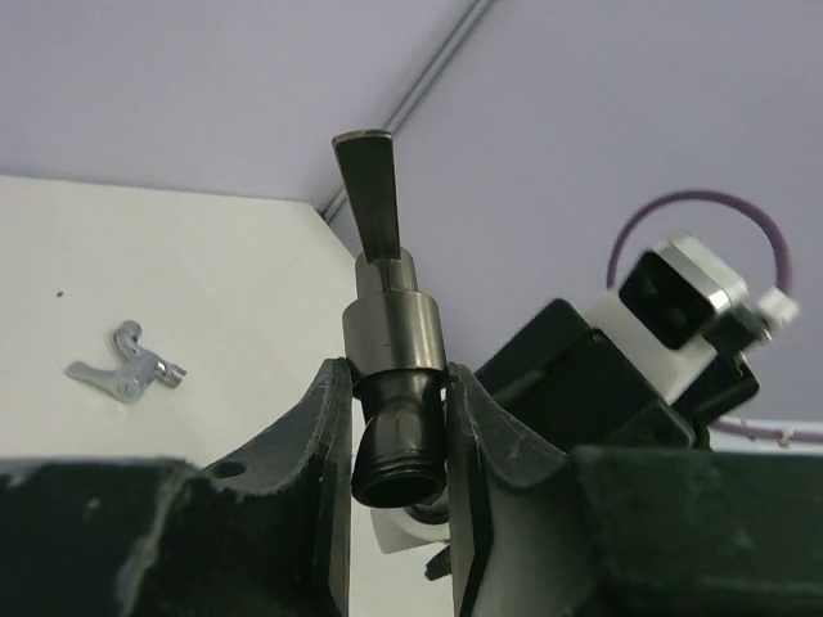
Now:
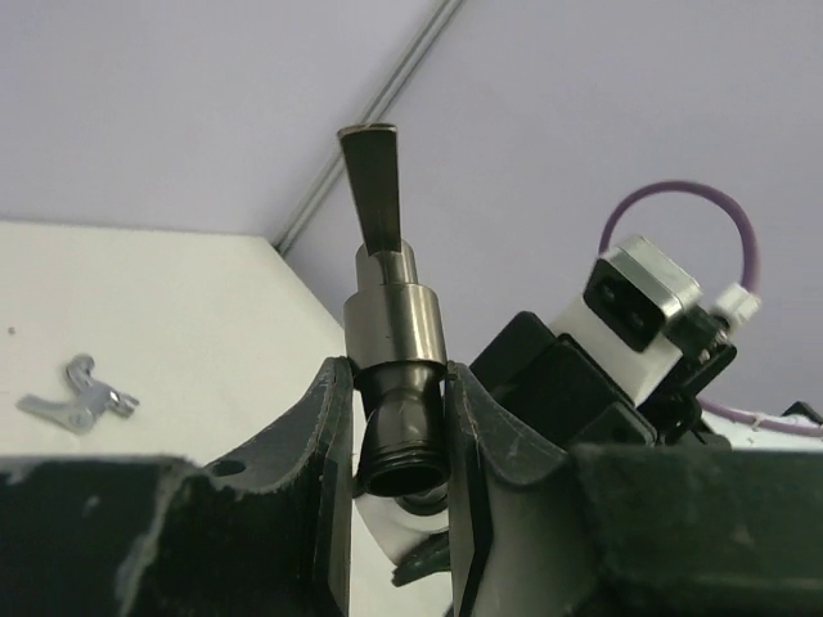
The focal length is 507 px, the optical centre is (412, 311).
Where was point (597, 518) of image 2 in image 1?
on the gripper
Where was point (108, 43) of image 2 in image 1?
out of view
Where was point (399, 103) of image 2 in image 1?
[456, 63]
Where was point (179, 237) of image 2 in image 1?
[225, 201]
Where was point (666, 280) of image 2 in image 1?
moved
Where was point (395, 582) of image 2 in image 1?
moved
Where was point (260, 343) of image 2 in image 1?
[305, 314]
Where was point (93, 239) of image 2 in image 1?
[140, 201]
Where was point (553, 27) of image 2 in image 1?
out of view
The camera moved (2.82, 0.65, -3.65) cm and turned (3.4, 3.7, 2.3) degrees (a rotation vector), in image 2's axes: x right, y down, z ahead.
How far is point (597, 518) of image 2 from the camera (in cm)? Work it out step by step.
Match in image 1: it moves with the camera, so can't triangulate
Depth by eye ≈ 3.5 cm
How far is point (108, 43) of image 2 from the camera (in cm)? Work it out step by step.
Match in image 1: out of view, so can't triangulate
Depth by eye ≈ 55.4 cm
